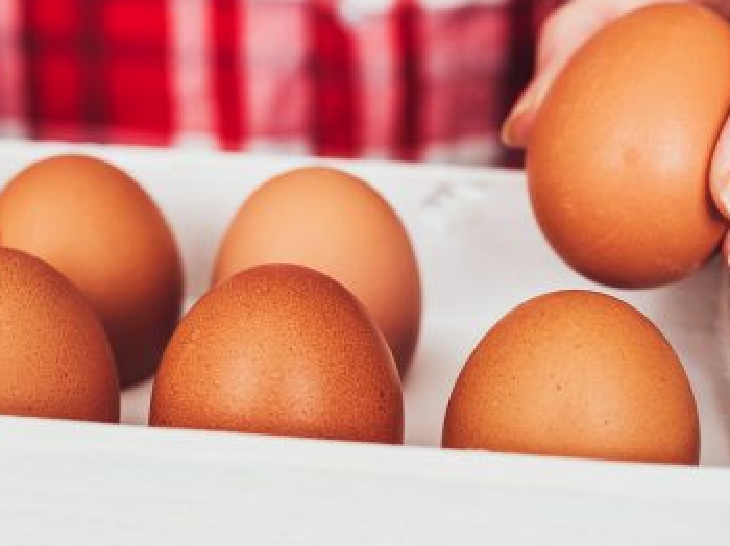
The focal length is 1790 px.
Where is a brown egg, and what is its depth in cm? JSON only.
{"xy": [637, 146], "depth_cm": 35.2}
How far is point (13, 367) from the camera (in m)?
0.32
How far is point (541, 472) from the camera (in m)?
0.29
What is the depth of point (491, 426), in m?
0.32
